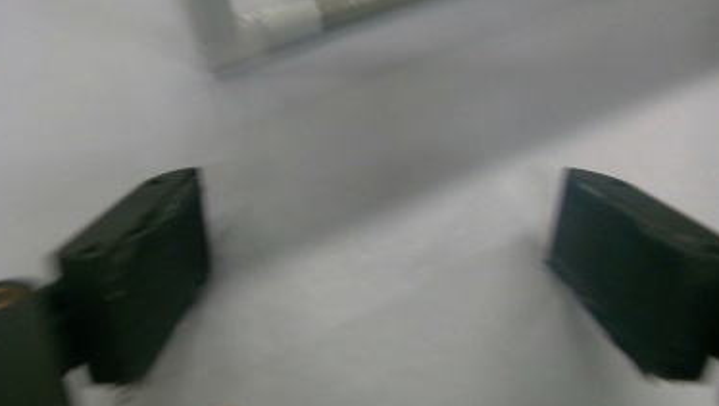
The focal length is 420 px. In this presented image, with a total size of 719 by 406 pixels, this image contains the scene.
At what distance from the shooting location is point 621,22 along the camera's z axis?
13.6 cm

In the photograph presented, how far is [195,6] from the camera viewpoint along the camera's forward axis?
10.5 centimetres

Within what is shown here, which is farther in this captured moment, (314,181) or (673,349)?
(314,181)

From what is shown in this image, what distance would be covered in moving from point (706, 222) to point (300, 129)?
10.9 centimetres

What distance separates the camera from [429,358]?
9.2 centimetres

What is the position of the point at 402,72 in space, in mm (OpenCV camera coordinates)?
(13, -39, 124)

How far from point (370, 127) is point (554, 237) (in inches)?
2.14

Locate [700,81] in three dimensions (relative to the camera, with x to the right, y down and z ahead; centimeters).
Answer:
(10.4, -3.7, 12.7)

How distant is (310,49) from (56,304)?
0.095 metres

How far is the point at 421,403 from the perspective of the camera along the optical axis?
0.089 meters

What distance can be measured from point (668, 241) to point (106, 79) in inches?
5.45

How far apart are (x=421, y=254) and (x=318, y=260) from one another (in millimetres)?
25

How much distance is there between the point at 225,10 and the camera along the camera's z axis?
108 millimetres

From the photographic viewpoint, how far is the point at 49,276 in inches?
3.77

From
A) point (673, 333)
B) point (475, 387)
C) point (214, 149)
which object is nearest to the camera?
point (673, 333)

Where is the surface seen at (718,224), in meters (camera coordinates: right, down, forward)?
(0.092, 0.005, 0.108)

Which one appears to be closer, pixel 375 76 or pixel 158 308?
pixel 158 308

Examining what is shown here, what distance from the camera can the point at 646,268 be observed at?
0.067m

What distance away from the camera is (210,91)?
119mm

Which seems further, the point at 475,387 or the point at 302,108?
the point at 302,108

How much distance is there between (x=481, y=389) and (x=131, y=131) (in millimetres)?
109

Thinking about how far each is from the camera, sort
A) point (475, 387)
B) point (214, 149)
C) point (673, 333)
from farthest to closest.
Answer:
1. point (214, 149)
2. point (475, 387)
3. point (673, 333)

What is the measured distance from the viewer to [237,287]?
0.097 m
